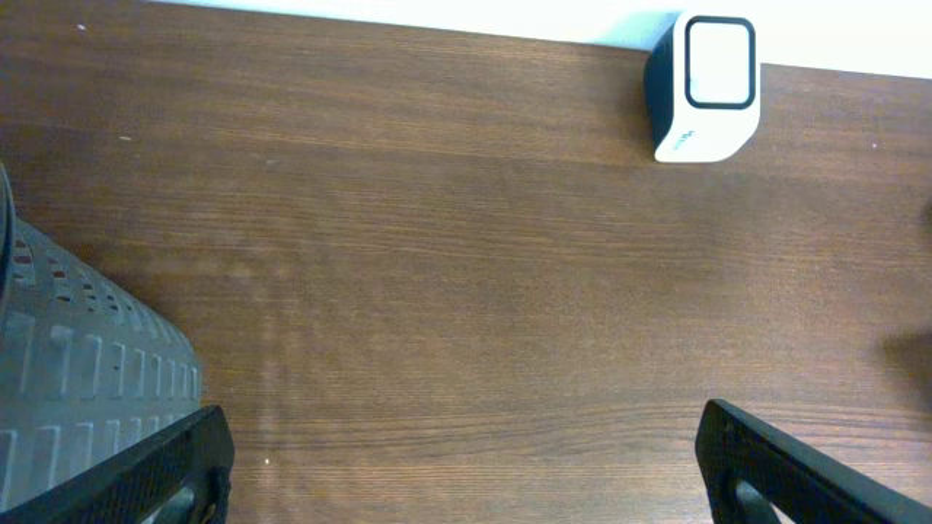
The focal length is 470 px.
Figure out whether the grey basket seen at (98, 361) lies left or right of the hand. left
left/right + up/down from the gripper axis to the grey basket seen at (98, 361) left: 6.3 inches; down: 2.2 inches
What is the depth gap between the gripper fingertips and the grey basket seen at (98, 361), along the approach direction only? 3.6 inches
